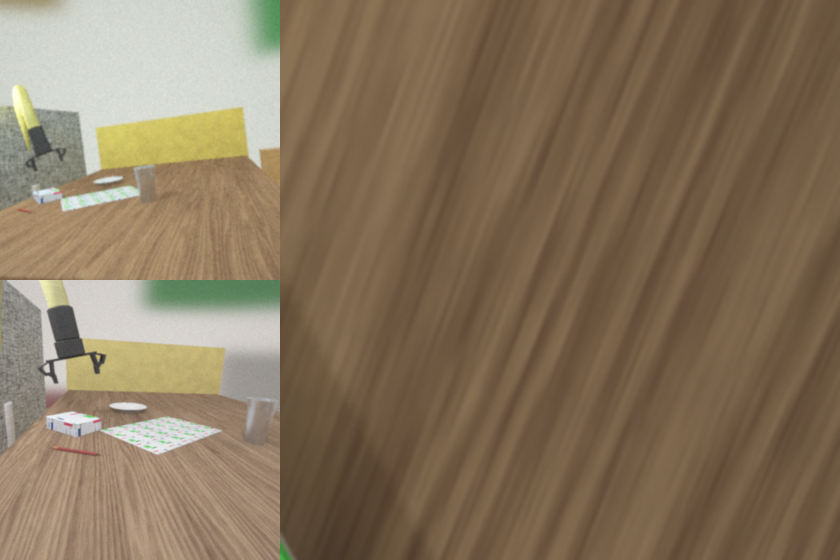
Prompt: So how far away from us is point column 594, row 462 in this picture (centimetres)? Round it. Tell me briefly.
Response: Maybe 25 cm.

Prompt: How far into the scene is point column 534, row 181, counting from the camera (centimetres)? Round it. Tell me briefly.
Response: Approximately 24 cm.

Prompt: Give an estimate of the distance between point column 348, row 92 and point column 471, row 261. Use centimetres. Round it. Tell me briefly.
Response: Around 3 cm.

